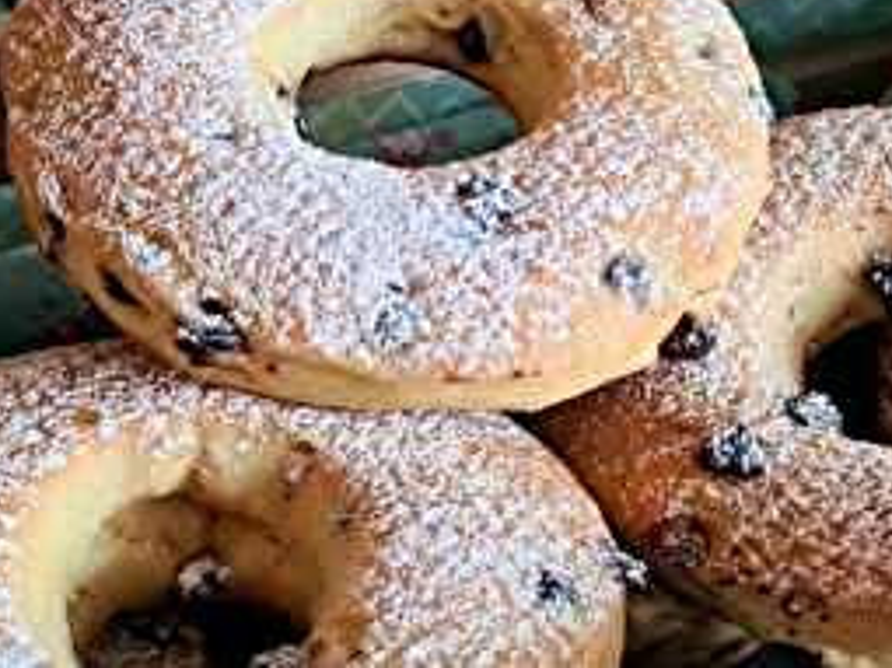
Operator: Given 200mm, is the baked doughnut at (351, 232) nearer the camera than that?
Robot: No.
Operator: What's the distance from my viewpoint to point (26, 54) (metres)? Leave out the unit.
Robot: 0.444
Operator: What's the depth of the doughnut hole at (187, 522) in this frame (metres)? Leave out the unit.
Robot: 0.439
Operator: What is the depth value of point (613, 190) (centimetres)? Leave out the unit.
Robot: 43.6
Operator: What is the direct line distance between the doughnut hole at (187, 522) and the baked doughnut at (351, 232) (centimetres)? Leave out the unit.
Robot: 4.1
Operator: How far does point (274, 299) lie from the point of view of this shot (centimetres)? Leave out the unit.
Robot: 42.1
